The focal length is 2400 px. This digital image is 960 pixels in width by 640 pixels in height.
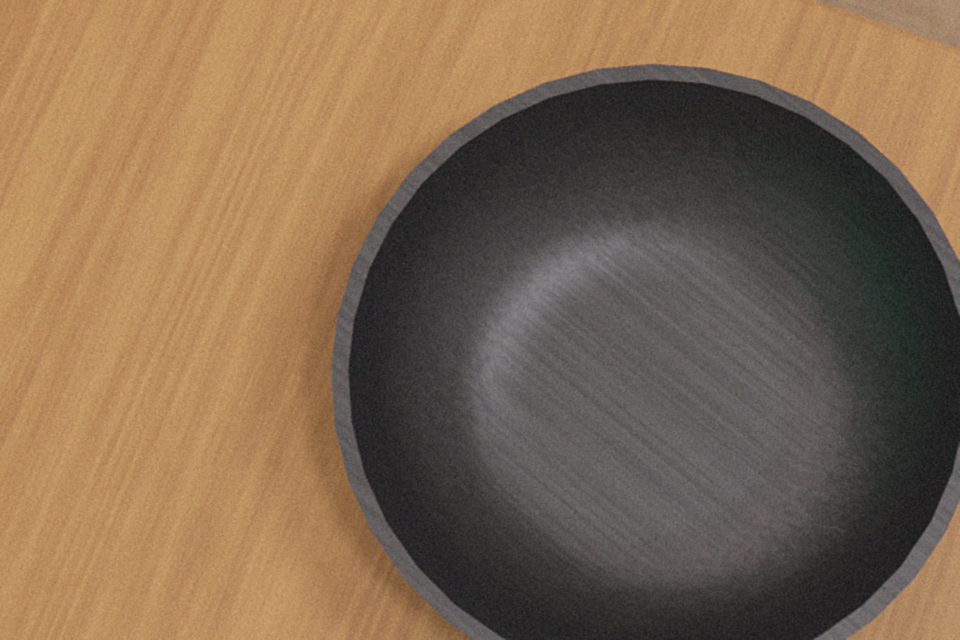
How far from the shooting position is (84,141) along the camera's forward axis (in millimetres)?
466

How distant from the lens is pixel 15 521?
1.468ft

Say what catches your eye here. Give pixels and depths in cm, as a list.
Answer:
- bowl (653, 367): 44.5 cm

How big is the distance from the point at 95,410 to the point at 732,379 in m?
0.120

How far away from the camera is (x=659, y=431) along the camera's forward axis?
44.2 centimetres

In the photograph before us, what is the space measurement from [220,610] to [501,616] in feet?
0.189

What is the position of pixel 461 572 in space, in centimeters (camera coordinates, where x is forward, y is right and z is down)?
(42.0, -0.3, 4.4)

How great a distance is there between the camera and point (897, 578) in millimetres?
406

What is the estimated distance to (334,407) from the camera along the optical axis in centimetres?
41.8

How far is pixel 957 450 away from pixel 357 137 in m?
0.131

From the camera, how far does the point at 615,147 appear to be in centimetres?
44.2

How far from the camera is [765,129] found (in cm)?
43.4

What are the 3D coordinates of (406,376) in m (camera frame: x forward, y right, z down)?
(0.435, -0.013, 0.010)

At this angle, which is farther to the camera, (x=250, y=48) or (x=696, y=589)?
(x=250, y=48)

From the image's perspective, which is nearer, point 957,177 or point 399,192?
point 399,192

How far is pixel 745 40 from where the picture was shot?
1.525 feet

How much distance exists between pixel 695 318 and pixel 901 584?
0.225ft
